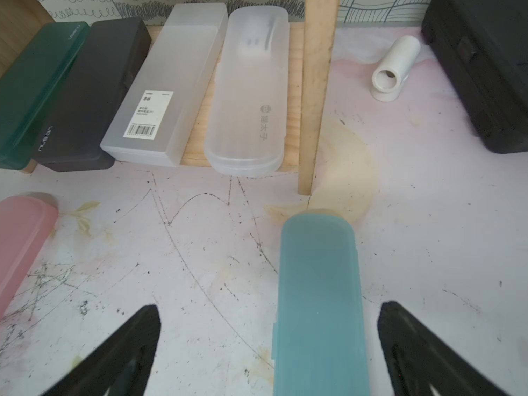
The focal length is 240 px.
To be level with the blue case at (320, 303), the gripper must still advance 8 centimeters.
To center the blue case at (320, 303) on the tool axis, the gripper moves 5 centimeters to the right and 10 centimeters down.
